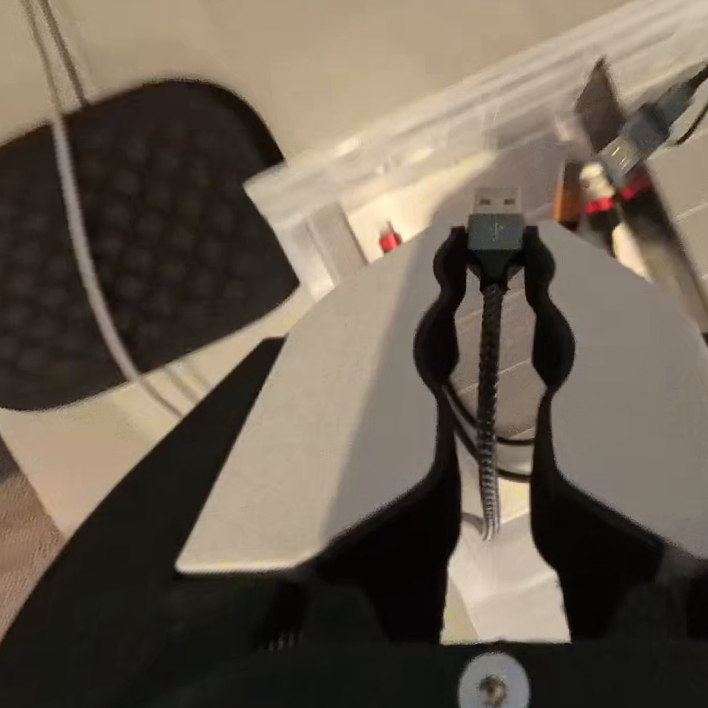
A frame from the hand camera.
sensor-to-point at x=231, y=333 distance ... 32.0 centimeters
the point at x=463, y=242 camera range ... 12.1 centimeters
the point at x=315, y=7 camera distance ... 29.2 centimeters
